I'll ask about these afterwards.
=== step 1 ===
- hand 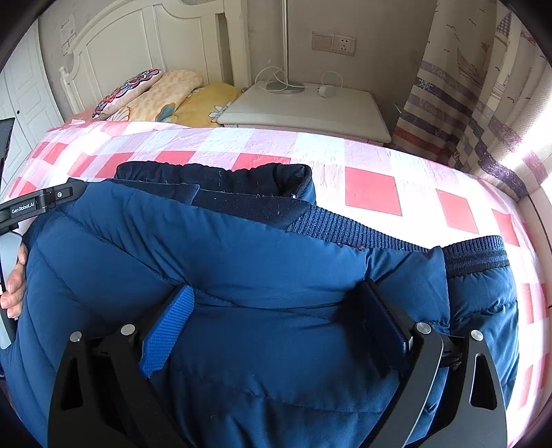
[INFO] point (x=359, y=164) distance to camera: 21.3 cm
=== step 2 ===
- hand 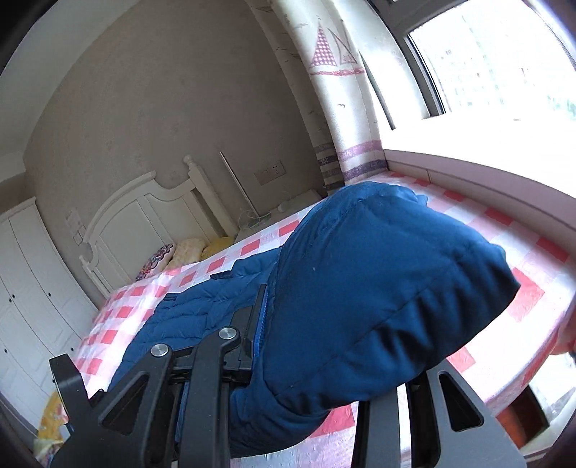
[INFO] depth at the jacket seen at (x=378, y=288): 5.6 cm
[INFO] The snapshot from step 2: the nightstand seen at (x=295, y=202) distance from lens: 125.4 cm
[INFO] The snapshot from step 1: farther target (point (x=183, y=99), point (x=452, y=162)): point (x=183, y=99)
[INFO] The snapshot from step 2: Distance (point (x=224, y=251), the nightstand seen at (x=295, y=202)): 68.2 cm
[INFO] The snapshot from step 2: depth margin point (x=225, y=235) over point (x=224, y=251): 72.2 cm
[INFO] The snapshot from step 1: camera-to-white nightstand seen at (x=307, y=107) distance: 59.9 cm
